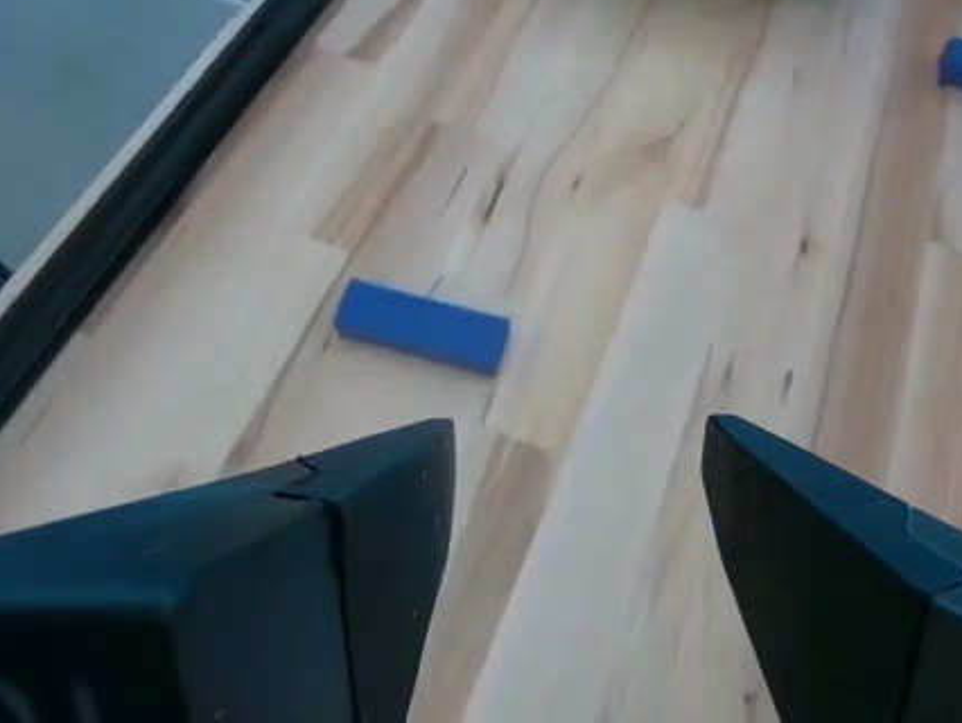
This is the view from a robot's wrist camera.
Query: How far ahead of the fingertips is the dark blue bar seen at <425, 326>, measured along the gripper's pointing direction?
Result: About 208 millimeters.
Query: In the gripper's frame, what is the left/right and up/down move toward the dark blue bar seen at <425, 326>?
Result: It's 49 millimeters to the left and 56 millimeters down in the gripper's frame.
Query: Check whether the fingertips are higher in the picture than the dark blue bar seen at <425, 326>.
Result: No.
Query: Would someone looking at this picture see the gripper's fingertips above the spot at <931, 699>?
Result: Yes.
